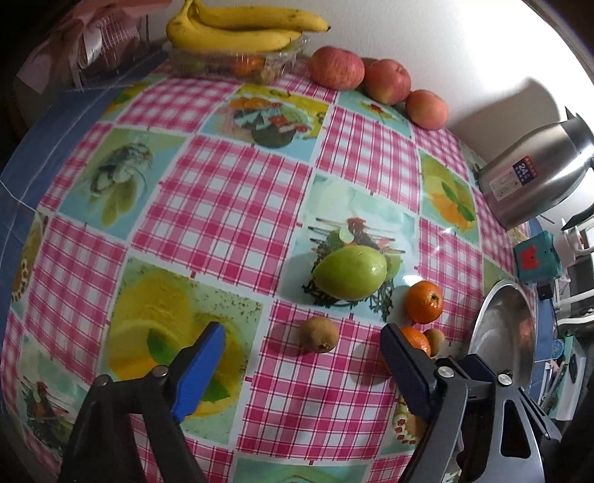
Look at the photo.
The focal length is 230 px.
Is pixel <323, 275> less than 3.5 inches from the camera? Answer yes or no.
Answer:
No
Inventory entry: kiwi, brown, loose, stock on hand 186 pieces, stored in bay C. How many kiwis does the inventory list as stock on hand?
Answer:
186 pieces
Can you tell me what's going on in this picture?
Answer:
A dark gripper with blue pads reaches over a table covered with a pink checked, fruit-patterned cloth, where various fruits, a metal jug and a shiny metal dish are set out.
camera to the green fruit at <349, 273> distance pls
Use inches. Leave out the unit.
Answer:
5.8
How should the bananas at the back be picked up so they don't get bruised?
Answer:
Lift them gently by the stem end without squeezing the fruit.
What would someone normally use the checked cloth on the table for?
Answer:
It is a tablecloth, used to cover and protect the table while decorating it.
